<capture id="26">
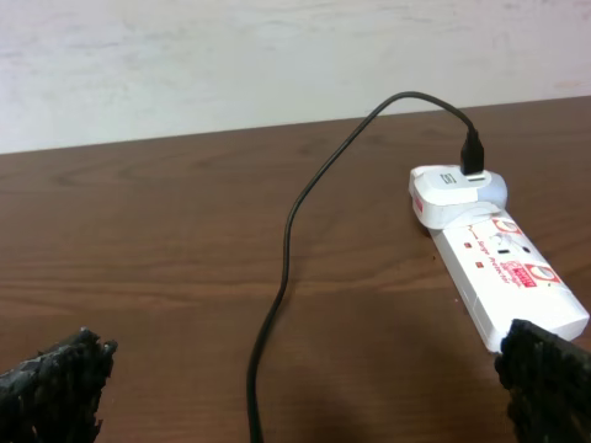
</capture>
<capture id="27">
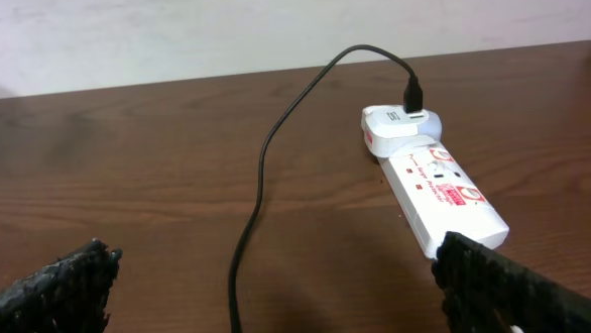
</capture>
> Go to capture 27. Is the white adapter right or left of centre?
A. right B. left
A
